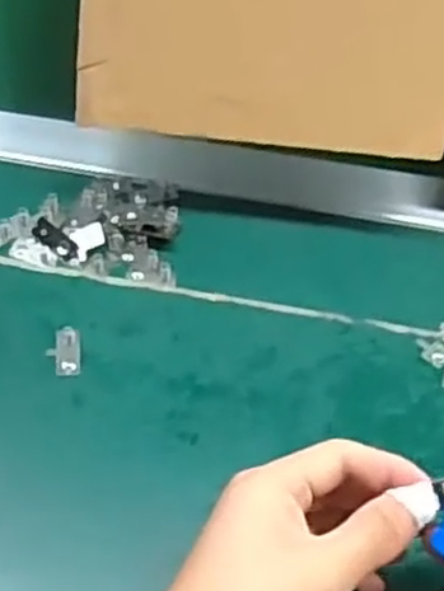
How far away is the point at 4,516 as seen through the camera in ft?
1.311

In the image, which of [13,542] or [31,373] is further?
[31,373]

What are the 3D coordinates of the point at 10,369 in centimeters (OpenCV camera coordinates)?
(-11.4, 4.0, 45.6)

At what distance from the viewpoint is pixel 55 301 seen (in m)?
0.485

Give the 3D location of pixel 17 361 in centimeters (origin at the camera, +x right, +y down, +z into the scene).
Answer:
(-11.1, 3.6, 45.9)

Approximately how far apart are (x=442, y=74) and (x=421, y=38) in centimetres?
2.1

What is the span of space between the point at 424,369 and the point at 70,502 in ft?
0.659

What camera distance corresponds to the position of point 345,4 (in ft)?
1.609

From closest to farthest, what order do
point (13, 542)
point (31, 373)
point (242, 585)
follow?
point (242, 585)
point (13, 542)
point (31, 373)

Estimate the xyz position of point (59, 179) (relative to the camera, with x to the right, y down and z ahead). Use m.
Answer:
(-0.101, -0.070, 0.539)

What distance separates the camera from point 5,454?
422 millimetres

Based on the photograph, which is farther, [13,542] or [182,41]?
[182,41]

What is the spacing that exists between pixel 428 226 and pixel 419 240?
0.020 metres

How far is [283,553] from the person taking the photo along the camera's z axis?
1.041 ft

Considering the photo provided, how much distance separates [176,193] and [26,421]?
17.7 centimetres

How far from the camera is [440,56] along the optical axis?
0.489 metres

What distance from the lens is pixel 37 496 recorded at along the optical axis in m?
0.407

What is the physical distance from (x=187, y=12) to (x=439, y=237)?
0.192 metres

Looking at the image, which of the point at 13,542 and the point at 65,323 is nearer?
the point at 13,542

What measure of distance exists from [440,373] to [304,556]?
0.615 feet

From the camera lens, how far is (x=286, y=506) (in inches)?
13.32

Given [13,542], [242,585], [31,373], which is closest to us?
[242,585]

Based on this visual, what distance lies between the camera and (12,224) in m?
0.512
